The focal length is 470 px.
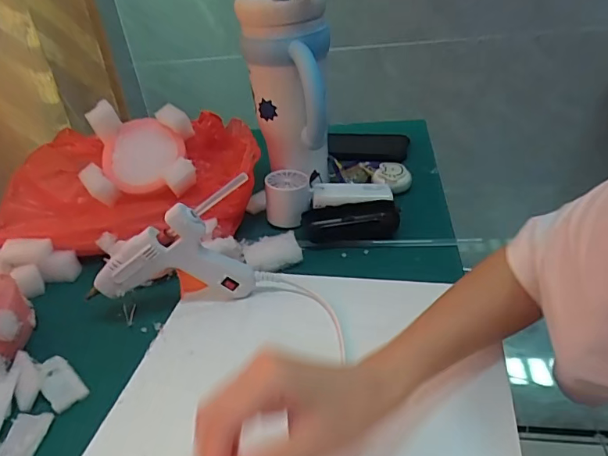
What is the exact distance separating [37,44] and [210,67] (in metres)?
0.508

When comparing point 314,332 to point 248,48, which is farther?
point 248,48

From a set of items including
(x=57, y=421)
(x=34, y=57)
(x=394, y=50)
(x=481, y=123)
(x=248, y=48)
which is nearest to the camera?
(x=57, y=421)

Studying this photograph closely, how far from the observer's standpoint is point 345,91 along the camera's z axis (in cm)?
110.0

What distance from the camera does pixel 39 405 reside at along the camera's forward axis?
38.2 centimetres

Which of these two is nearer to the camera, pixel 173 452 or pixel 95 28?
pixel 173 452

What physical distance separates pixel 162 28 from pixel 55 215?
727 mm

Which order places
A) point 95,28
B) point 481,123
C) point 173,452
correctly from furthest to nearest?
point 481,123
point 95,28
point 173,452

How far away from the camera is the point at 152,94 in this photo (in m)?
1.212

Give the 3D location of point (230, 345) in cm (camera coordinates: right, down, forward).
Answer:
(-6.4, 10.3, 41.0)

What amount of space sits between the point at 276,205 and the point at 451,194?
0.838 meters

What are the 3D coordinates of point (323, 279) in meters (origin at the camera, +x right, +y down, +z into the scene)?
(0.019, 0.052, 0.469)

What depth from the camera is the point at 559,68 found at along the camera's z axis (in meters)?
1.163

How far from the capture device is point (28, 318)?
1.492 ft

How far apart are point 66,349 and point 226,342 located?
14.9 cm

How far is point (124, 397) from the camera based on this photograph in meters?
0.373

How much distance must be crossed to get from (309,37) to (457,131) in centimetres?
81.1

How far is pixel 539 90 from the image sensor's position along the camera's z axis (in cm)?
117.3

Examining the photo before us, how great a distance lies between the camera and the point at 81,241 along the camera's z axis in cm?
53.5

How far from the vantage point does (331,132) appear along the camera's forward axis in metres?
0.780

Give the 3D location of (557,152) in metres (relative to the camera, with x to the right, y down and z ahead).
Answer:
(0.657, -0.195, 1.211)

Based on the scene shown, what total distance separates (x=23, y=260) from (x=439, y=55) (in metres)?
0.948

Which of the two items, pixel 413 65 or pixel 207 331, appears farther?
pixel 413 65
